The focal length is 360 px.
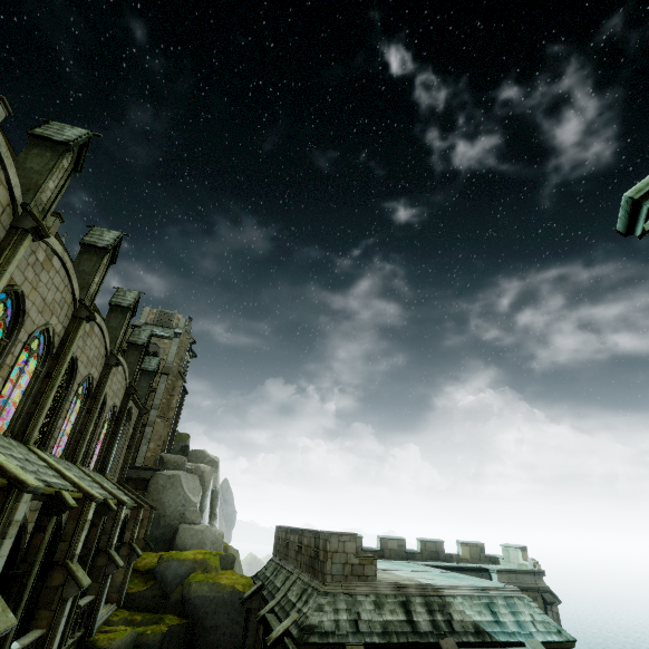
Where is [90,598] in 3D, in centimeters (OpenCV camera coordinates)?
(-1077, 1265, 1616)

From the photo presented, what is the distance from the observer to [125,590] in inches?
860

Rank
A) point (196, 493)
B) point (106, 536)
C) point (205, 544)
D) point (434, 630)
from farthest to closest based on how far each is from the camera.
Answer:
point (196, 493)
point (205, 544)
point (106, 536)
point (434, 630)

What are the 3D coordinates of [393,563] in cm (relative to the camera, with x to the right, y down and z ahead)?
(463, 1626, 2364)

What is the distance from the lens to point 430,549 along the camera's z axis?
95.4ft

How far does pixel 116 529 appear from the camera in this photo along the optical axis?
18234 millimetres

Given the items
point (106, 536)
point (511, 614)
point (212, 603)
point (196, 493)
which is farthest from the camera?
point (196, 493)

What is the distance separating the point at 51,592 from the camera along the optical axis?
1212 cm

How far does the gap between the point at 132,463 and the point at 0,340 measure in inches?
971

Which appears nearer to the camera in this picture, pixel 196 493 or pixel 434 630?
pixel 434 630

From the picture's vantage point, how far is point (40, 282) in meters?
13.9

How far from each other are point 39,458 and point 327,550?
39.3 ft

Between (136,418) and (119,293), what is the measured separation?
13.2 meters

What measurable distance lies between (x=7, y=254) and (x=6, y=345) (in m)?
3.42

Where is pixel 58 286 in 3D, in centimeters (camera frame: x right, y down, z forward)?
(-1120, -158, 1518)

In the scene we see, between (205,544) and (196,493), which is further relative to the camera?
(196,493)

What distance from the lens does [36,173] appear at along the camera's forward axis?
41.3 ft

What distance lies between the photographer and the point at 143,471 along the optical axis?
106 feet

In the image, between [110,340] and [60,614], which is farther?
[110,340]

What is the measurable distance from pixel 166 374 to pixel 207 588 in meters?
20.4

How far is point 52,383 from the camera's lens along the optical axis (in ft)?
50.3

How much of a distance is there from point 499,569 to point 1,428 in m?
30.8

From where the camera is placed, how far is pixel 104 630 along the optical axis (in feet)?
56.5
